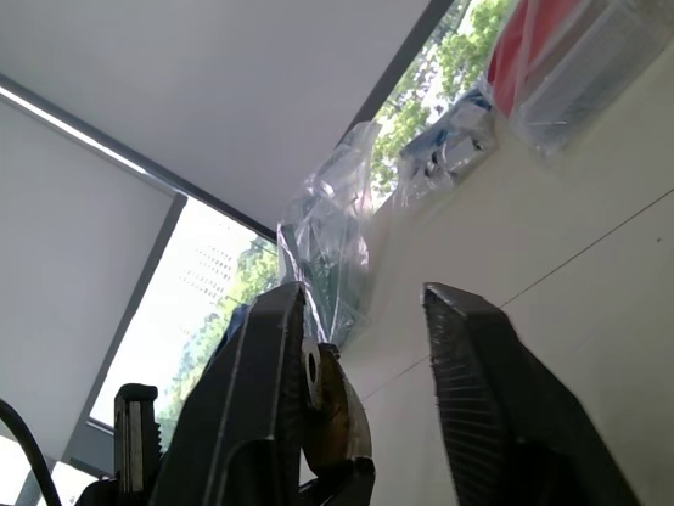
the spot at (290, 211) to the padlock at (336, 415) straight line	0.60 m.
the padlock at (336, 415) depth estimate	0.10 m.
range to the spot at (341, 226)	0.61 m.
